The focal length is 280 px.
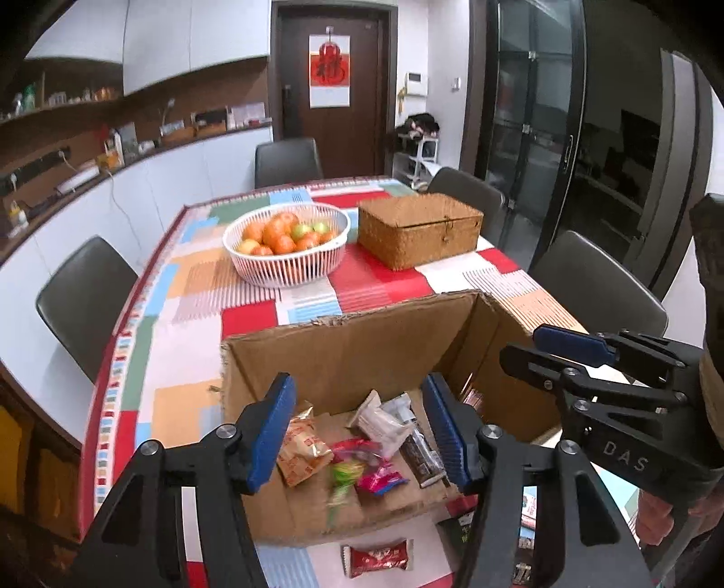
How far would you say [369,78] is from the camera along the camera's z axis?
5.670 feet

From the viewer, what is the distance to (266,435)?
8.4 centimetres

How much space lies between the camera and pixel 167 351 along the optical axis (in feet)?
1.182

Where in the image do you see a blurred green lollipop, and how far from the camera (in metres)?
(342, 475), 0.231 metres

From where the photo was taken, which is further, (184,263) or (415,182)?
(415,182)

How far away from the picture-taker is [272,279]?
0.465 metres

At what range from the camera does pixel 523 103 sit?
1066 mm

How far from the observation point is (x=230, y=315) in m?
0.427

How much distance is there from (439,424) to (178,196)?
2030 mm

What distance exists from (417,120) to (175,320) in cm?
218.3

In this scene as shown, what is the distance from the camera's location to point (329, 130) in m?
1.961

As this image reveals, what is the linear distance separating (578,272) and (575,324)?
174 millimetres

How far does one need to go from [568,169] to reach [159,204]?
245.9 centimetres

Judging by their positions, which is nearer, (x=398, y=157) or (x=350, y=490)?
(x=350, y=490)

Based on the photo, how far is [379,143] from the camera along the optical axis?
2108 millimetres

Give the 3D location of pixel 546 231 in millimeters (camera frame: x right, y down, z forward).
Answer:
(1047, -426, 1251)

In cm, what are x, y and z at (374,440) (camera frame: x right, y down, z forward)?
(1.6, 13.3, 25.7)

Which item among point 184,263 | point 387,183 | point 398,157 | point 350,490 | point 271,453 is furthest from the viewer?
point 398,157

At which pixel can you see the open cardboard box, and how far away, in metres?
[362, 348], 0.238 metres
